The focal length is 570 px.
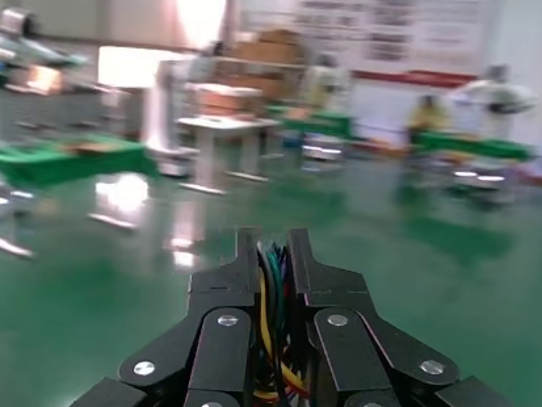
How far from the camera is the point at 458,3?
5.757 meters

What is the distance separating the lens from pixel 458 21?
18.970ft

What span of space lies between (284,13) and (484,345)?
4.945m

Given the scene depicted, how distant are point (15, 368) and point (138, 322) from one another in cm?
60.3

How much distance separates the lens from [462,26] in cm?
577.3

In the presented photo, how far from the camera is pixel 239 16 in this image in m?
6.894

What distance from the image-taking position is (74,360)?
7.558 feet

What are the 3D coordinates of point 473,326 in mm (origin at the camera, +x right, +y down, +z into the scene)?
(960, 590, 2759)

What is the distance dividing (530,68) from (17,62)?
446.3 centimetres

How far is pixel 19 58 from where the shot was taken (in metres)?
3.726

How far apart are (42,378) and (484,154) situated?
420.6cm

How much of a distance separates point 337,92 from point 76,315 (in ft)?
13.561

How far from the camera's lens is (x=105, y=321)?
103.71 inches

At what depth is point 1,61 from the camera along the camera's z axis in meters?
3.711

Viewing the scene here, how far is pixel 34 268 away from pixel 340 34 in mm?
4411

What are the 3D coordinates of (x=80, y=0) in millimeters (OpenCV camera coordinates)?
(-1828, -1935, 5483)

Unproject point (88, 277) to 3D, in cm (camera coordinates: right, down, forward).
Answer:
(-99.6, 40.6, 304.4)

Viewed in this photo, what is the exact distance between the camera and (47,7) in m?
5.215
